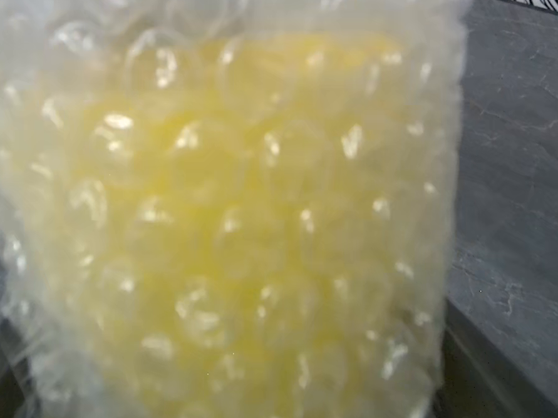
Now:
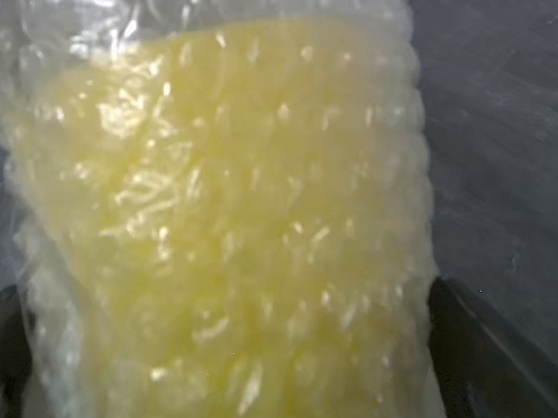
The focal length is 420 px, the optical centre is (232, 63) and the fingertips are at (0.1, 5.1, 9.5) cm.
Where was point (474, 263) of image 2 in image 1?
[470, 308]
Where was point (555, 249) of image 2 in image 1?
[549, 288]
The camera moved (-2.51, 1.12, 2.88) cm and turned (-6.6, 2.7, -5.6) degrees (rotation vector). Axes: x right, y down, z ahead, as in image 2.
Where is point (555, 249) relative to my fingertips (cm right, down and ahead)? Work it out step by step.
Same point in image 1: (549, 288)
Lens distortion: small
Corrected for the turn = (549, 288) rotated by (6.6, -2.7, 5.6) degrees = (484, 249)
Shift in x = 484 - 555 = -71 px
Pixels from centre = 484 - 232 = 252 px
Depth = (focal length · move right - pixels from centre · move ahead) / shift = (420 · (-2.51) - 252 · 2.88) / (-71) = (-1054.2 - 725.76) / (-71) = -1779.96 / (-71) = 25.1 cm
Right of the camera ≈ 19.4 cm
Down from the camera ≈ 10.4 cm
Offset = (right, down, depth) - fingertips = (19.4, 10.4, 25.1) - (0.1, 5.1, 9.5) = (19.3, 5.3, 15.6) cm
Would the fingertips close on that exact spot? no
